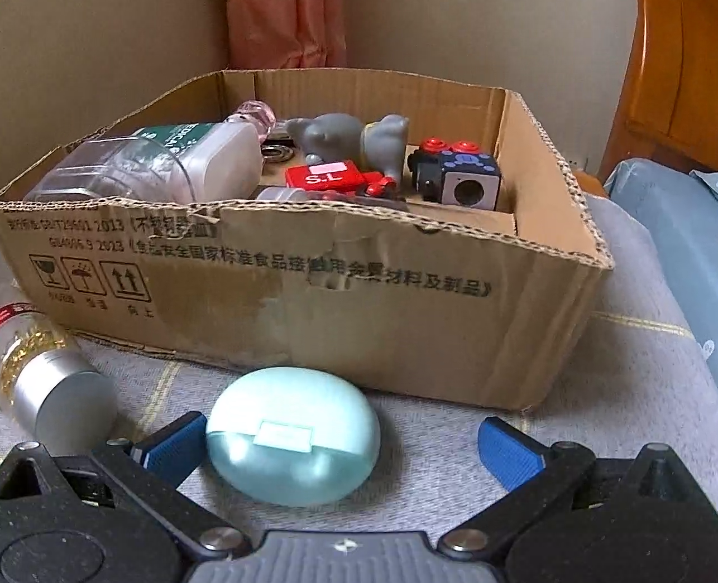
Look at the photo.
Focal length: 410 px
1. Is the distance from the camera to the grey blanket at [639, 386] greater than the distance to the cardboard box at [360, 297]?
Yep.
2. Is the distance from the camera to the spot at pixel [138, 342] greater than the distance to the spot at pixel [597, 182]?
Nope.
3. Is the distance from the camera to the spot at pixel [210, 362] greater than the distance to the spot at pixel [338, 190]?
Nope.
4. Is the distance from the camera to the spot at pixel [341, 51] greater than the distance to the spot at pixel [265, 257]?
Yep.
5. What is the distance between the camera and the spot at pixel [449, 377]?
0.141 metres.
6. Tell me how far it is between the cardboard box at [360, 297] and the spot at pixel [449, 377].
0.045 metres.
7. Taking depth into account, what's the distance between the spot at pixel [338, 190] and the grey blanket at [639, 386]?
0.177 metres.
